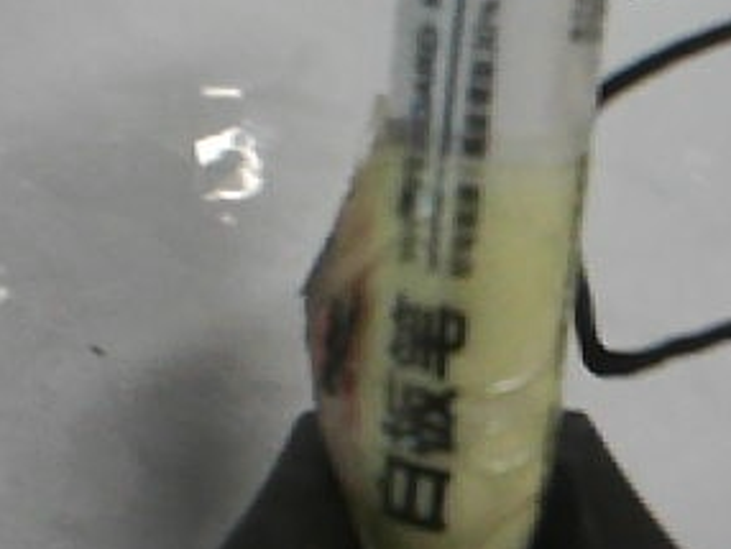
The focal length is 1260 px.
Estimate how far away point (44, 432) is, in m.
0.14
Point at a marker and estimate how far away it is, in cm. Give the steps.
Pixel: (440, 279)
Edge pixels: (371, 149), (584, 175)
Apparent size = √((584 - 371)² + (175 - 149)²) = 215 px
Real size ≈ 1.6 cm
Depth = focal length × real size / apparent size = 1260 × 1.6 / 215 = 9.4 cm
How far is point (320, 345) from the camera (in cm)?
10.0
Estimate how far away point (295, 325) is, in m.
0.15
